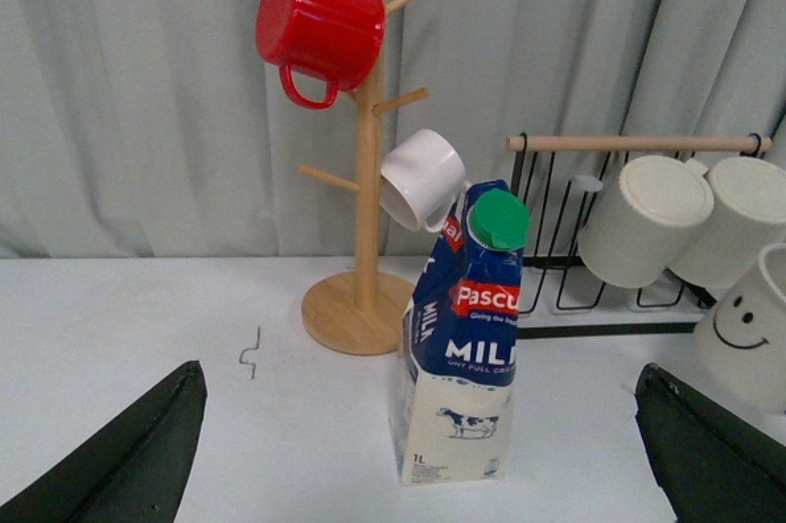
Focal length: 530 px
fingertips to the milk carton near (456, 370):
Right by 4.4 cm; down by 13.5 cm; forward by 14.8 cm.
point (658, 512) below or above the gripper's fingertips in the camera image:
Below.
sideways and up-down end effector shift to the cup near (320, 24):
Left by 3.6 cm; up by 2.9 cm.
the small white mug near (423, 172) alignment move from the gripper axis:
Right by 4.4 cm; down by 9.6 cm.
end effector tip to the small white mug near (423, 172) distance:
36.9 cm.
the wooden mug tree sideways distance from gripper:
Left by 1.8 cm.
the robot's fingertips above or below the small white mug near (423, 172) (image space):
Below.
